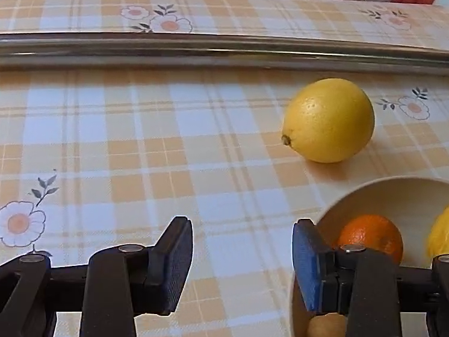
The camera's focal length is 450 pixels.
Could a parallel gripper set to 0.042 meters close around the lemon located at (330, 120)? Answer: No
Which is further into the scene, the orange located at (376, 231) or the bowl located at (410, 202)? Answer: bowl
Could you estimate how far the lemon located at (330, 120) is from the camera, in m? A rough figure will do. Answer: 0.28
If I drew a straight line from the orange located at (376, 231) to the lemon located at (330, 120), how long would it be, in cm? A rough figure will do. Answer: 8
